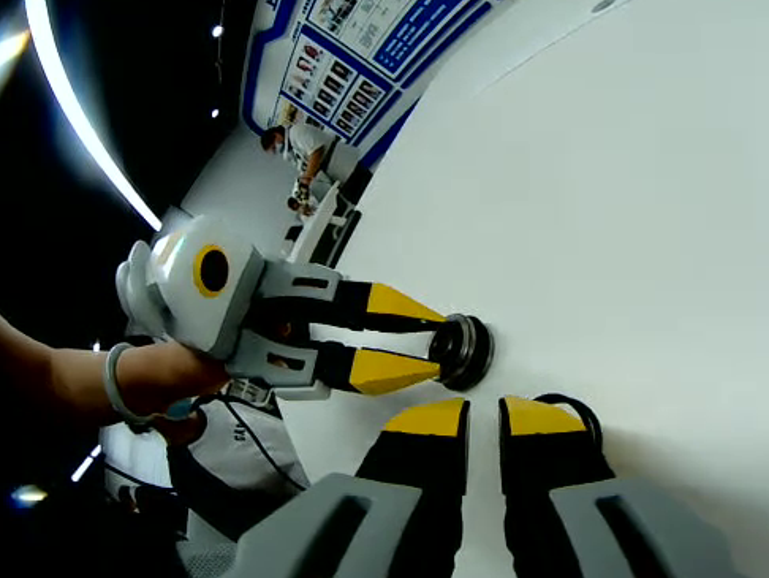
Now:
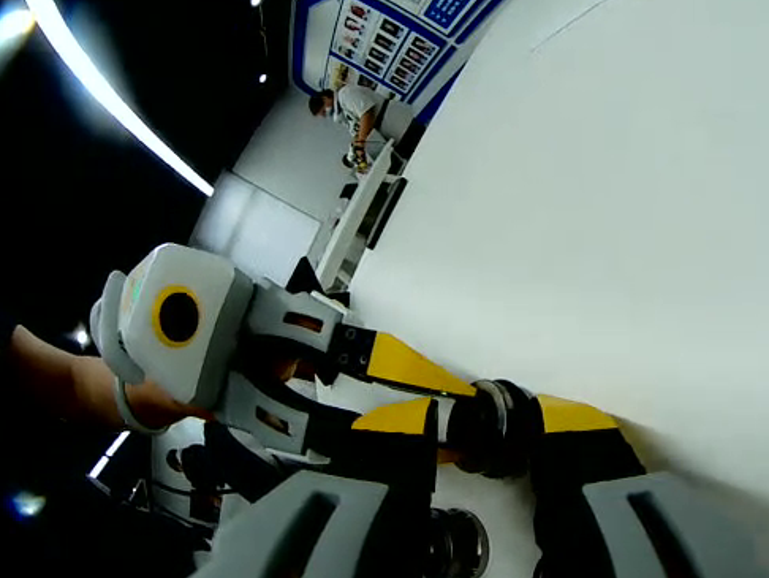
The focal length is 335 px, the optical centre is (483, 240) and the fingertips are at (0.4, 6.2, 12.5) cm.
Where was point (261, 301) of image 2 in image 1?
[271, 272]
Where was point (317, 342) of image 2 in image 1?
[324, 295]
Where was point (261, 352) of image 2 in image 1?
[270, 313]
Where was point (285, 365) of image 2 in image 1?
[285, 326]
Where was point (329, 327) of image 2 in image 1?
[334, 283]
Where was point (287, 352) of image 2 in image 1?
[289, 315]
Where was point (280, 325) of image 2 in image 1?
[290, 288]
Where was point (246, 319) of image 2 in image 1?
[258, 285]
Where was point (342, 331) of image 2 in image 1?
[344, 286]
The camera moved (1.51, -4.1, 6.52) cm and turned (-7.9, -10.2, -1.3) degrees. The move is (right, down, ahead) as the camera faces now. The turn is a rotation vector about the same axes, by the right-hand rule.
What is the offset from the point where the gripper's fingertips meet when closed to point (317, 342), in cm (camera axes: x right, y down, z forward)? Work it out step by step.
Match in image 1: (324, 295)
Lens distortion: significant, but it mostly cancels in the depth
Without the rotation = (324, 295) rotated by (7.9, 10.2, 1.3) degrees = (393, 244)
Disparity in y = 244 - 342 = -98 px
Pixels from centre = 244 - 240 = 4 px
Depth = (focal length * move down - pixels from centre * move ahead) / disparity = (335 * (-4.1) - 4 * 6.52) / (-98) = (-1373.5 - 26.08) / (-98) = -1399.58 / (-98) = 14.3 cm
Right of the camera ~ -8.1 cm
Down from the camera ~ 5.0 cm
From the fingertips = (right, down, depth) - fingertips = (-8.1, 5.0, 14.3) - (0.4, 6.2, 12.5) = (-8.5, -1.2, 1.8) cm
Between the fingers? no
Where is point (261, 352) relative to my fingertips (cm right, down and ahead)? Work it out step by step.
Match in image 1: (270, 313)
Lens distortion: too large to triangulate
Estimated depth ~ 14.4 cm
Right of the camera ~ -11.9 cm
Down from the camera ~ 6.0 cm
From the fingertips = (right, down, depth) - fingertips = (-11.9, 6.0, 14.4) - (0.4, 6.2, 12.5) = (-12.3, -0.2, 1.9) cm
Between the fingers? no
